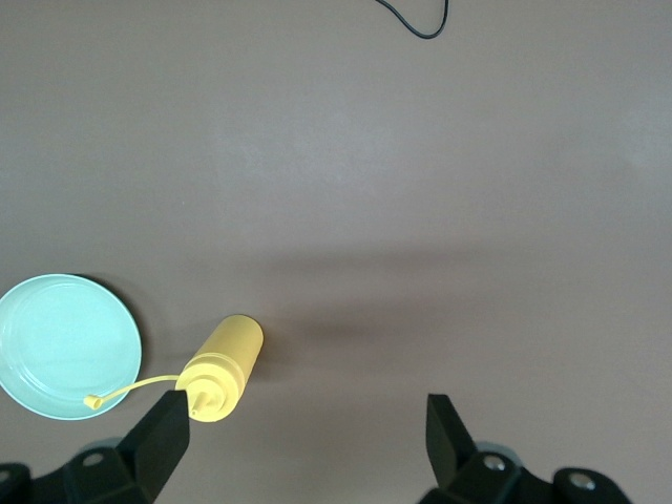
### Is the target, the mustard bottle at x=223, y=368, left or right of where the fingers are?
left

### distance camera the mustard bottle at x=223, y=368
Use inches.
15.4 inches

